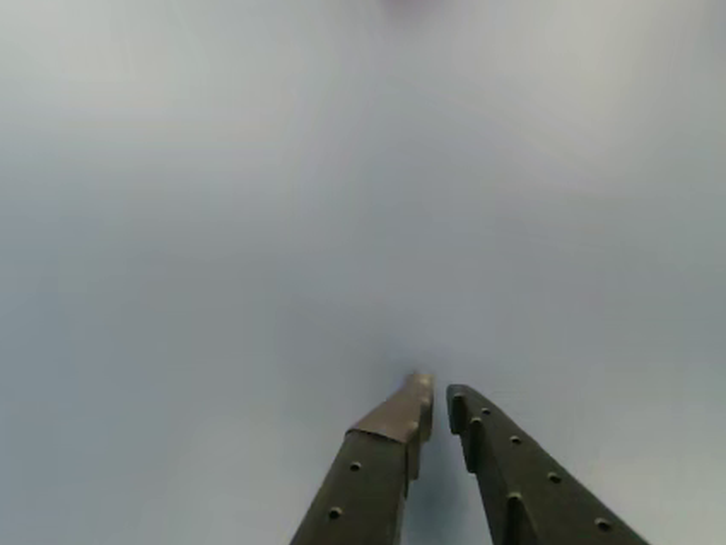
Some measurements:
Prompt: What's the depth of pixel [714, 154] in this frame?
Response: 6.3 in, roughly.

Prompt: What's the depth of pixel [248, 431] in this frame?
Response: 6.2 in, roughly.

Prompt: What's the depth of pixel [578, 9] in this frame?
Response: 6.8 in, roughly.

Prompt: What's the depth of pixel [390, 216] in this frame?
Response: 6.5 in, roughly.

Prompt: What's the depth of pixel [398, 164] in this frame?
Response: 6.6 in, roughly.

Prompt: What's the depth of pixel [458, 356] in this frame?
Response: 6.2 in, roughly.

